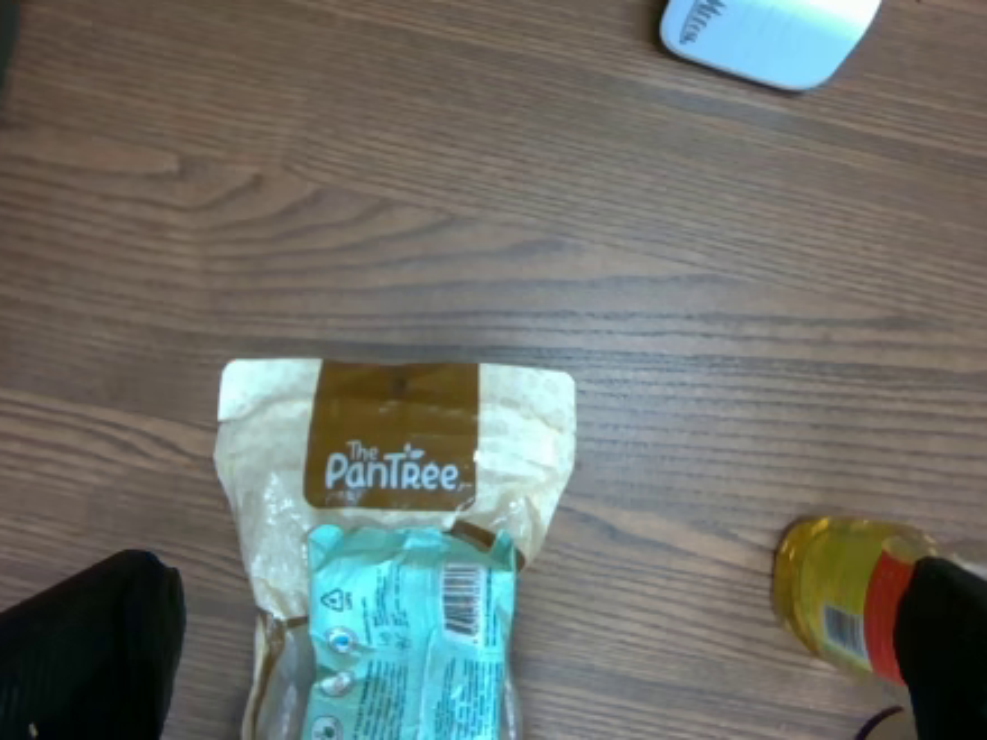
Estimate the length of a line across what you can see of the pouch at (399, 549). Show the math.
Physical size: about 12.2 cm
Edge pixels: (241, 549), (539, 549)
Size in the image = 539 - 241 = 298 px
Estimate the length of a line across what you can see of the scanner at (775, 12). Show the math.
Physical size: about 9.4 cm
Edge pixels: (662, 12), (875, 12)
Size in the image = 875 - 662 = 213 px
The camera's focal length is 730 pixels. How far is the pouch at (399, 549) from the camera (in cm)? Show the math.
Depth = focal length * physical size / size in the image = 730 * 12.2 / 298 = 29.9 cm
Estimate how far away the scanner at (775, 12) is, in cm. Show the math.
Depth = focal length * physical size / size in the image = 730 * 9.4 / 213 = 32.2 cm
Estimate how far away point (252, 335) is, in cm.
33.6
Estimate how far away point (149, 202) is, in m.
0.341
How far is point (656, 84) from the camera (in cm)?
37.4
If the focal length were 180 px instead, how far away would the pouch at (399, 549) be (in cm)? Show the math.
Depth = focal length * physical size / size in the image = 180 * 12.2 / 298 = 7.4 cm
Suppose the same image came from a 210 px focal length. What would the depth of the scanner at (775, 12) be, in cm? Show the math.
Depth = focal length * physical size / size in the image = 210 * 9.4 / 213 = 9.3 cm
